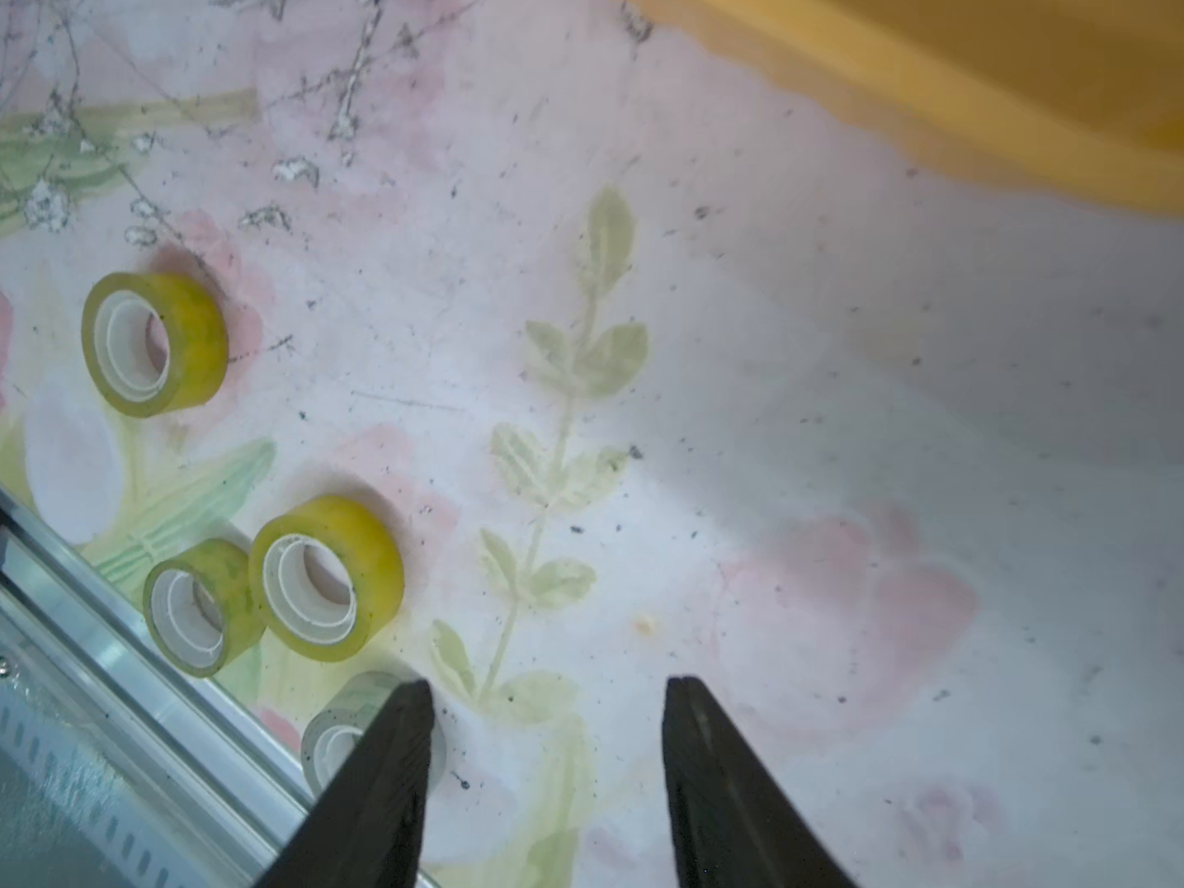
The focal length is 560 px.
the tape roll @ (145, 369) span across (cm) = 5.0
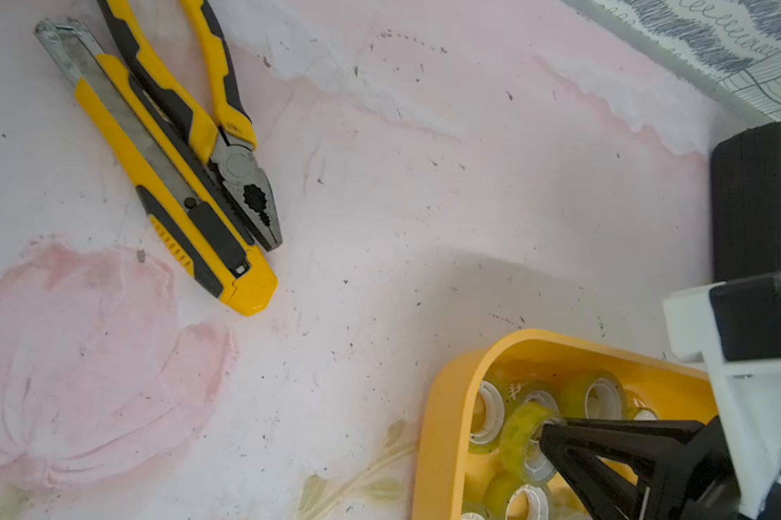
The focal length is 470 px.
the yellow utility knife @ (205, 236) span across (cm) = 3.0
